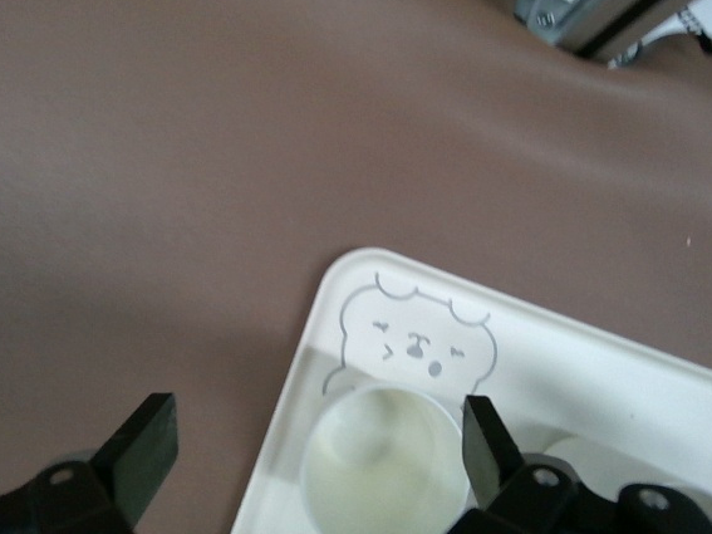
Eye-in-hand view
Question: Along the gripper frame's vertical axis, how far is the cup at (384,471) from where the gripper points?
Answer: 87 millimeters down

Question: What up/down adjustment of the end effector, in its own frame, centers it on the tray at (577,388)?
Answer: 47 millimeters down

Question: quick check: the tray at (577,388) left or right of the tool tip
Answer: right

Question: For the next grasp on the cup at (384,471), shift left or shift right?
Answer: right

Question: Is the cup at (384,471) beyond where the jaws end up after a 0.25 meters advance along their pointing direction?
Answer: nope

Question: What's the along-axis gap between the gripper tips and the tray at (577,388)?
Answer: approximately 141 millimeters

